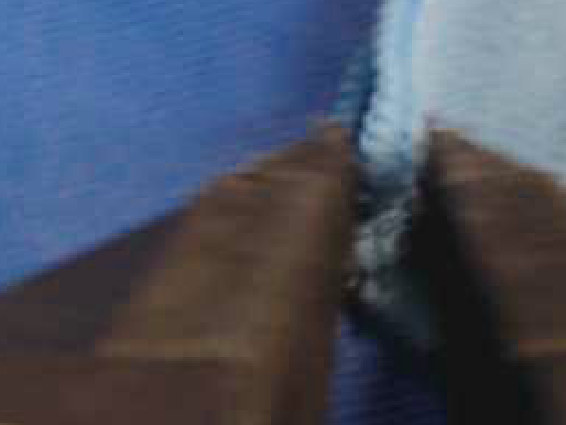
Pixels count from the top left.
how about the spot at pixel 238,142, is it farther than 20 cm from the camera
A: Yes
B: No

B

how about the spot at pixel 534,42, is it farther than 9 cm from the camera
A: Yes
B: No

A

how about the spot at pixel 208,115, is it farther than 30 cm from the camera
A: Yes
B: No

B

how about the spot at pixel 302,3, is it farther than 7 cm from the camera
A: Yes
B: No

A

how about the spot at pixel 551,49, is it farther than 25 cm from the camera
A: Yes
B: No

B

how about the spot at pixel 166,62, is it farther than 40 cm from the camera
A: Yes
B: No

B

